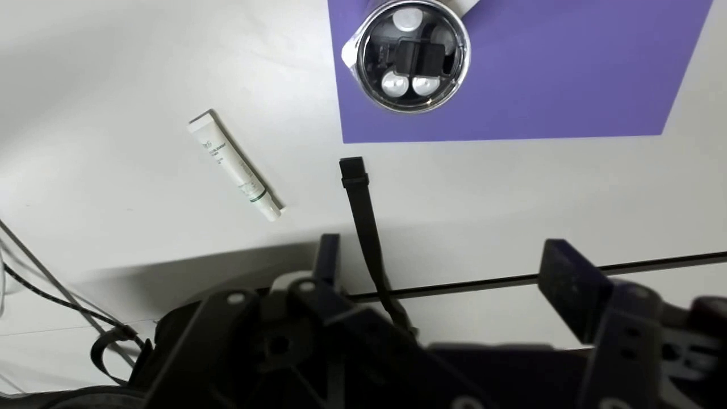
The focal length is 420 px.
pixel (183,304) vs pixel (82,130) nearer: pixel (82,130)
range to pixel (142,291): 62.1 cm
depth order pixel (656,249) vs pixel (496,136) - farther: pixel (656,249)
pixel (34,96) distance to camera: 44.4 cm
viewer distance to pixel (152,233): 54.9 cm
